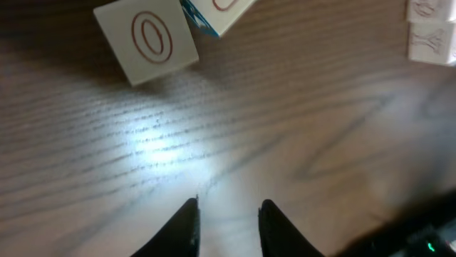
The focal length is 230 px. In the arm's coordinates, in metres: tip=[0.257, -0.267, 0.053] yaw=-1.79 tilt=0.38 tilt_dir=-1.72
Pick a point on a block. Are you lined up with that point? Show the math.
Block: pixel (143, 24)
Where the gripper would land: (191, 142)
Offset right in the image ~ -0.022 m
Offset up in the image ~ 0.069 m
Image right, in the arm's axes = (cos(yaw), sin(yaw)) = (cos(-1.79), sin(-1.79)) = (-0.217, -0.976)
Image up, in the arm's axes = (-sin(yaw), cos(yaw)) = (0.976, -0.217)
Move = offset right * image right + offset up * image up = -0.022 * (-0.217, -0.976) + 0.069 * (0.976, -0.217) = (0.072, 0.006) m
Target = tip + move = (0.257, -0.267) + (0.072, 0.006) = (0.329, -0.261) m
Distance to move = sqrt(0.072**2 + 0.006**2) = 0.072 m
Lined up (within 0.02 m)? 0.072 >= 0.02, so no
